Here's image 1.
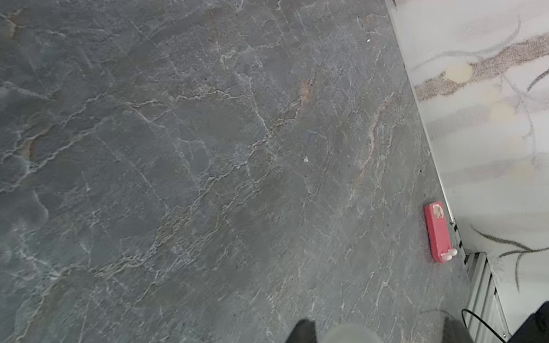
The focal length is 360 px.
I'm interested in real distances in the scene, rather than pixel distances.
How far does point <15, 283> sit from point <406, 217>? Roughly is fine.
35 centimetres
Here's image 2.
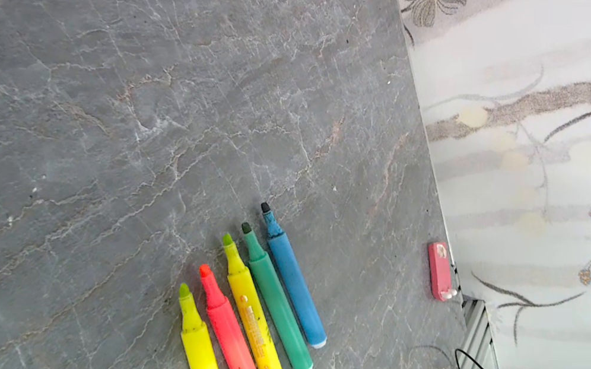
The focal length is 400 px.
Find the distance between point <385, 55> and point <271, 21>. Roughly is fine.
23 centimetres
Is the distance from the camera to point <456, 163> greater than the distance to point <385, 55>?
yes
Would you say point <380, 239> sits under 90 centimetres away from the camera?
yes
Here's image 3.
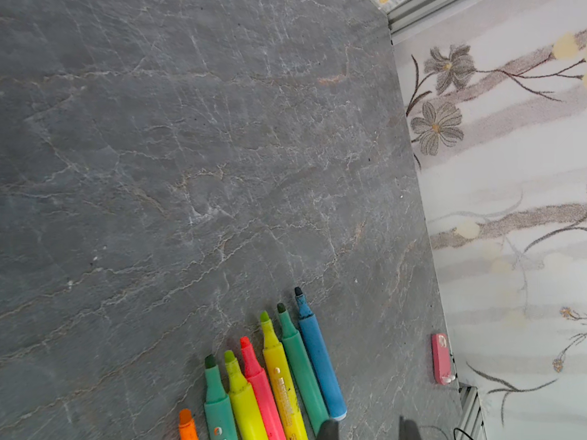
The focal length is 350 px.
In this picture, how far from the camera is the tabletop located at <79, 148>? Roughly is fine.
21 centimetres
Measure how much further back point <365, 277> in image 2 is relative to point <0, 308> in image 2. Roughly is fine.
23 centimetres
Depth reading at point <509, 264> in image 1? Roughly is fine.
59 centimetres
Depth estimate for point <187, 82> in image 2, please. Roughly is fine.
27 centimetres
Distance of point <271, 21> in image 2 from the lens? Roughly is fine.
34 centimetres
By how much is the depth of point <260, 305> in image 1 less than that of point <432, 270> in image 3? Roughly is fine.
32 centimetres
